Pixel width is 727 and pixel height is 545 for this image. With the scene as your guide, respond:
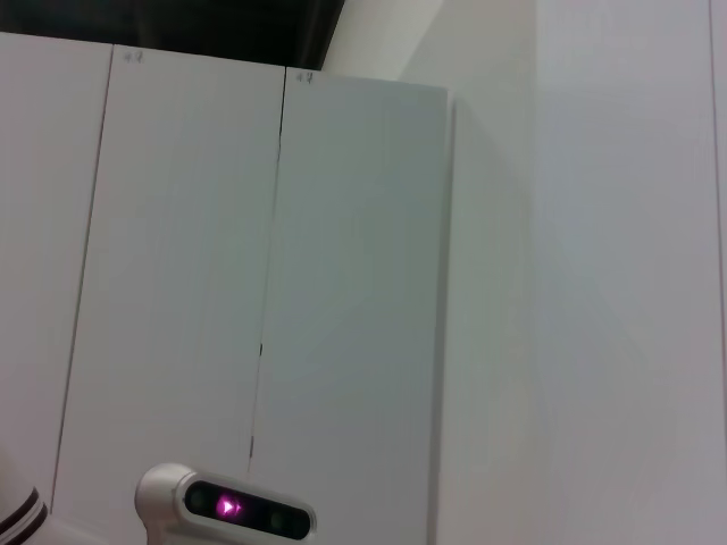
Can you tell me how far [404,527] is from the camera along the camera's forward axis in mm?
1233

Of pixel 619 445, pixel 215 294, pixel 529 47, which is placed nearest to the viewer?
pixel 619 445

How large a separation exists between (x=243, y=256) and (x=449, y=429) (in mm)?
486

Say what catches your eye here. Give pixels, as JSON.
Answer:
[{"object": "pink light", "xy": [227, 508]}]

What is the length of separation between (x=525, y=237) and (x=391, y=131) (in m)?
0.475

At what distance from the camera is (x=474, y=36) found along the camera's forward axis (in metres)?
1.209

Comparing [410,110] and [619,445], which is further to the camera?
[410,110]

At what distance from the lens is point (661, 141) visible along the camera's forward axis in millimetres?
688

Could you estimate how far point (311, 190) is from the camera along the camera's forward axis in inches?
51.08

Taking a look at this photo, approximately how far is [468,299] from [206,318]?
19.02 inches

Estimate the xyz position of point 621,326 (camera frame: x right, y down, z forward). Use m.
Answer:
(0.259, 0.054, 0.717)

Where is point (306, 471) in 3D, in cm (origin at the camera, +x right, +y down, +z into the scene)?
(-11.6, 35.4, 123.7)

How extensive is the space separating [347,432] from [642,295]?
0.690 meters

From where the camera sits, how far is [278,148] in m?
1.307

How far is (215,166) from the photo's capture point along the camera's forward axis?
129.1cm

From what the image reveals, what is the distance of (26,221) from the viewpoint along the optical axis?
4.151 feet

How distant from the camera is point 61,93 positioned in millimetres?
1299

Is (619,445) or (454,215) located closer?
(619,445)
